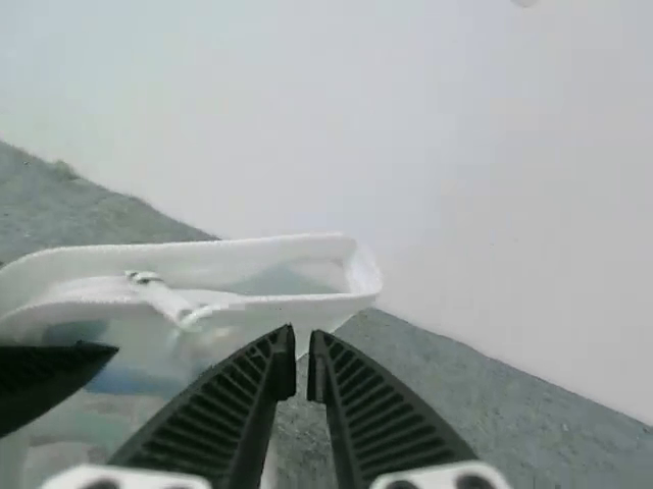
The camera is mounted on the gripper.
The camera's distance to the point at (586, 194) comes out to four hundred ten millimetres.
The camera is separated from the point at (19, 246) by four hundred five millimetres.
In this image, the depth of the point at (136, 177) is roughly five hundred thirty-nine millimetres.
The camera's distance to the point at (320, 152) comes out to four hundred seventy-three millimetres.
